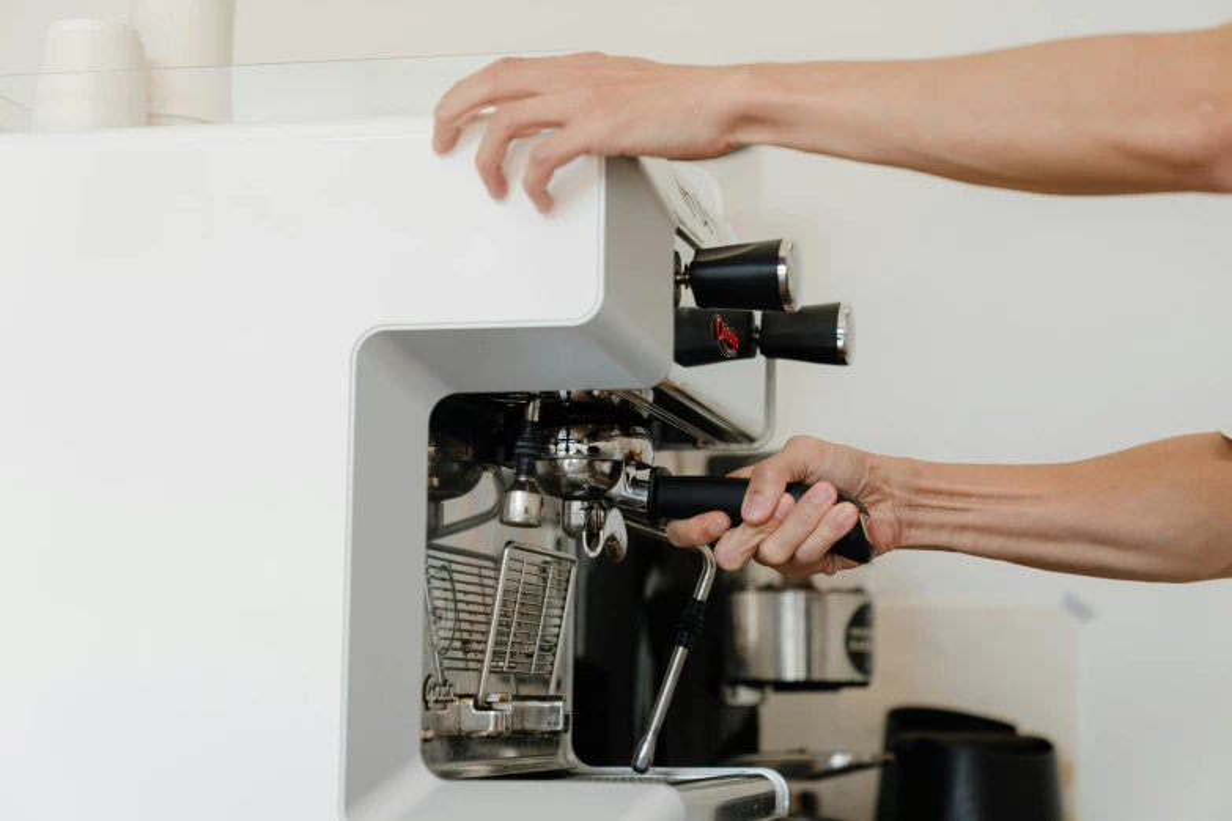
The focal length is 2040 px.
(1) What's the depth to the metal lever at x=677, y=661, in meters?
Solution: It's about 1.23 m away.
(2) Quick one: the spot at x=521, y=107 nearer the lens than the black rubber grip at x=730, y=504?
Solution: yep
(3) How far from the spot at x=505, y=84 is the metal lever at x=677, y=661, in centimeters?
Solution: Around 42 cm.
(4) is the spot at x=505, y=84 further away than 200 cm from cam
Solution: nope
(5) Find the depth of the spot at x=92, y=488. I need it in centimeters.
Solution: 100 cm, roughly.
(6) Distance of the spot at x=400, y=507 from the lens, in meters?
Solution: I'd estimate 1.00 m.
